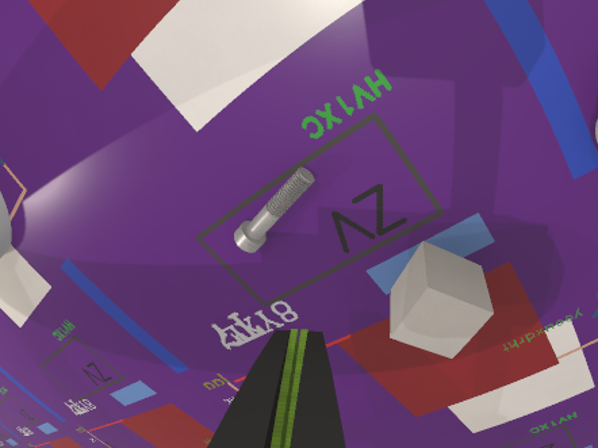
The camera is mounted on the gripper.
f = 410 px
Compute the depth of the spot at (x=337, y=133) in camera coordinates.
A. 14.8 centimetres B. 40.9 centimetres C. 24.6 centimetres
A
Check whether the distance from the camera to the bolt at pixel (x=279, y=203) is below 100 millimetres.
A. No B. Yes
A
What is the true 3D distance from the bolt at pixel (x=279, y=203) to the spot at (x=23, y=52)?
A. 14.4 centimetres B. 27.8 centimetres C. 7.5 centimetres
A
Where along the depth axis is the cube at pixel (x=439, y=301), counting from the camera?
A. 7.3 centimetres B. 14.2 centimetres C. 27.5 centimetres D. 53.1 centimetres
B
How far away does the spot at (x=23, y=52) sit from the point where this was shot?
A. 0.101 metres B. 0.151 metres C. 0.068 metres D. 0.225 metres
B
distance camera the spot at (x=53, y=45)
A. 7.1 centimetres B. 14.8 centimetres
B
